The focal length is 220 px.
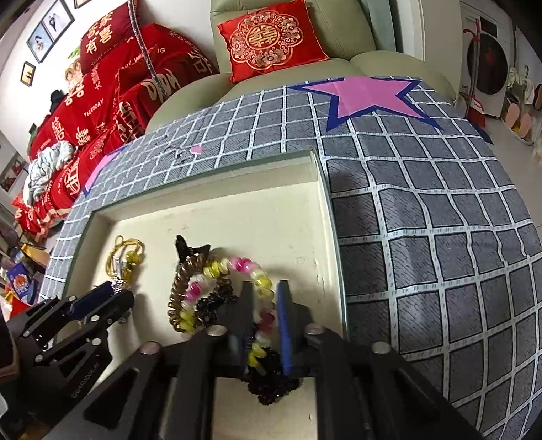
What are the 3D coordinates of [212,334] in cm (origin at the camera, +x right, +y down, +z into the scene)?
(-2.2, 4.3, 7.2)

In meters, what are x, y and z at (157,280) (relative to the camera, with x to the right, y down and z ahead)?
(-0.100, 0.052, 0.169)

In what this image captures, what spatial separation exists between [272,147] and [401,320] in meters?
0.20

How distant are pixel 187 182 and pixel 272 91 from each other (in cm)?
24.8

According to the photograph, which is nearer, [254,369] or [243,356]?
[243,356]

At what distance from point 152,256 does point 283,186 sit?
141mm

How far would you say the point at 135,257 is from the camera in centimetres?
18.4

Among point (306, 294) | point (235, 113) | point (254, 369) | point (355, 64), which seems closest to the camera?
point (254, 369)

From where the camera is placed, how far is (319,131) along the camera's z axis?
0.23 meters

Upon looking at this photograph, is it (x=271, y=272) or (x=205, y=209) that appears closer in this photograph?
(x=271, y=272)

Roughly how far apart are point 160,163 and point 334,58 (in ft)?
2.69

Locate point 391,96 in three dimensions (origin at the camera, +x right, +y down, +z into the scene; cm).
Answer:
(17.7, -18.3, 24.8)

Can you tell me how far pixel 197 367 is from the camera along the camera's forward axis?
0.177ft

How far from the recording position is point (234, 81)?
77.6 cm

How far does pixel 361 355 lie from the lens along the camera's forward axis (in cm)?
6.4

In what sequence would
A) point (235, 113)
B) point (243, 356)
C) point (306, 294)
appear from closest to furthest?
point (243, 356) → point (306, 294) → point (235, 113)

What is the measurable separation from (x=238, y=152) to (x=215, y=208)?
8.3 centimetres

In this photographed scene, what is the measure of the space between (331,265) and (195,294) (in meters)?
0.09

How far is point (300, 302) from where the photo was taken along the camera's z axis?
0.13 metres

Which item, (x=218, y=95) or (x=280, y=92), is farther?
(x=218, y=95)

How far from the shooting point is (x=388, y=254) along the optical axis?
13.3cm

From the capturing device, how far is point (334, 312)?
0.400 feet

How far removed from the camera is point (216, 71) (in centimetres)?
123.3
